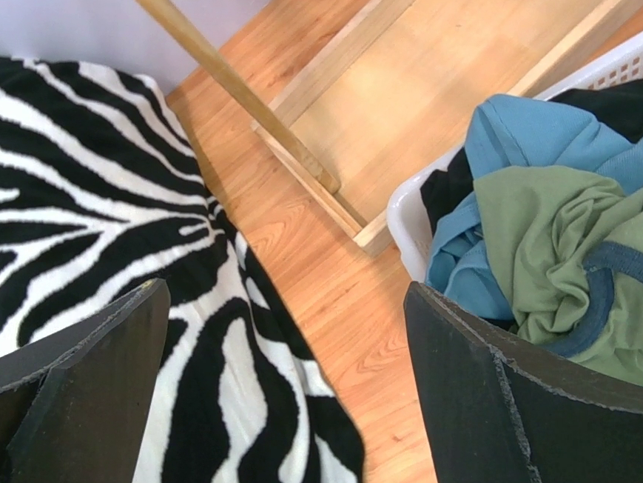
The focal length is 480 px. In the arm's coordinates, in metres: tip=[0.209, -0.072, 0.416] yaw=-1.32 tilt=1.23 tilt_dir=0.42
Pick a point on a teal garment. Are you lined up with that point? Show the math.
Teal garment: pixel (623, 268)
Spot straight below the gripper: (457, 359)
Gap right in the picture ≈ 0.126 m
Gap up in the picture ≈ 0.041 m
Picture right, in the arm's axes = (cos(yaw), sin(yaw)) = (cos(-1.32), sin(-1.32)) = (0.248, -0.969)
Picture up, in the arm's axes = (-sin(yaw), cos(yaw)) = (0.969, 0.248)
Move = gap right × picture right + gap up × picture up = 0.126 × (0.248, -0.969) + 0.041 × (0.969, 0.248) = (0.071, -0.112) m
New position = tip + move = (0.209, -0.072) + (0.071, -0.112) = (0.280, -0.184) m
Length of the move = √(0.071² + (-0.112)²) = 0.133 m
Lined up (within 0.02 m)? 0.133 ≥ 0.02, so no
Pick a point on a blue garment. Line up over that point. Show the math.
Blue garment: pixel (524, 131)
Spot straight below the gripper: (457, 359)
Gap right in the picture ≈ 0.088 m
Gap up in the picture ≈ 0.176 m
Picture right, in the arm's axes = (cos(yaw), sin(yaw)) = (cos(-1.32), sin(-1.32)) = (0.248, -0.969)
Picture up, in the arm's axes = (-sin(yaw), cos(yaw)) = (0.969, 0.248)
Move = gap right × picture right + gap up × picture up = 0.088 × (0.248, -0.969) + 0.176 × (0.969, 0.248) = (0.192, -0.042) m
New position = tip + move = (0.209, -0.072) + (0.192, -0.042) = (0.401, -0.114) m
Length of the move = √(0.192² + (-0.042)²) = 0.197 m
Lined up to begin with (within 0.02 m)? 0.197 ≥ 0.02, so no
